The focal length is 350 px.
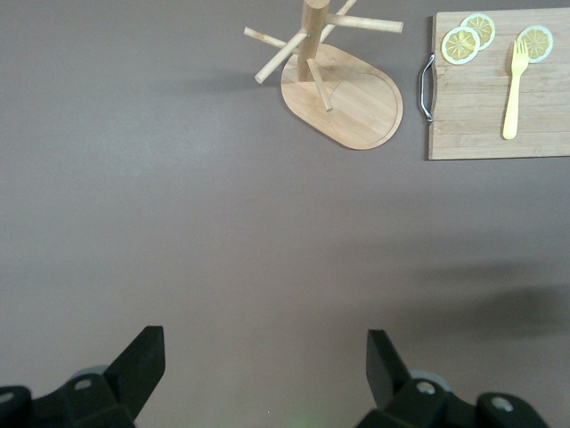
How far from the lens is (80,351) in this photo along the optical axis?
0.66 m

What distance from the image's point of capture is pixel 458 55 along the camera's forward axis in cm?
57.2

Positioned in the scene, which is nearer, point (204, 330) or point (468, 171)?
point (468, 171)

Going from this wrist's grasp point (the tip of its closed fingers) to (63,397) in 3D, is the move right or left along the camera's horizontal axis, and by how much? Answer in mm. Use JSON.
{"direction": "left", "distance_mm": 55}

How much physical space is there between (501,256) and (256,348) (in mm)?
493

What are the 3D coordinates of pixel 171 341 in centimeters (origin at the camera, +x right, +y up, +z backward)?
(-22.4, -23.7, -66.1)

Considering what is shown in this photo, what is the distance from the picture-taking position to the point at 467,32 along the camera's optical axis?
56.8cm

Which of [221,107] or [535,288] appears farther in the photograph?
[535,288]

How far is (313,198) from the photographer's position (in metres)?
0.62

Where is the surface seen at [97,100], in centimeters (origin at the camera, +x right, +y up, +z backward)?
(-33.0, 20.3, -59.4)

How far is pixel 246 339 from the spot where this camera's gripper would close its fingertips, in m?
0.53

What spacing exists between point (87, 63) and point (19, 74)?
0.391 feet

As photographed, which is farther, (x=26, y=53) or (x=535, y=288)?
(x=535, y=288)

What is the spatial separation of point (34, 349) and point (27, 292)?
114 mm

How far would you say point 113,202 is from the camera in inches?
24.43

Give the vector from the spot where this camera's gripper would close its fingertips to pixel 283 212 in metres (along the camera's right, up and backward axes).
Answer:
(0.003, 0.071, -0.460)

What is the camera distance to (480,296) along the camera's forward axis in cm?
64.8

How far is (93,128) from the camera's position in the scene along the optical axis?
60.1 centimetres

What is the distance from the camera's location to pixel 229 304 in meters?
0.65

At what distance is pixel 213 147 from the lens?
60.6 centimetres

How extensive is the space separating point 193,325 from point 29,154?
1.391 feet

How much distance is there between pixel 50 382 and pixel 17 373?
65 millimetres

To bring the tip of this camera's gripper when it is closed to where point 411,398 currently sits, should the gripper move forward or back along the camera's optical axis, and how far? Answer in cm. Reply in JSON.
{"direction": "back", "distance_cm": 6.3}

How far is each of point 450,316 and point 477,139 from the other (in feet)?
1.08

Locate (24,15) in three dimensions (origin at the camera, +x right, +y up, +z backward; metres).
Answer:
(-0.438, 0.336, -0.573)
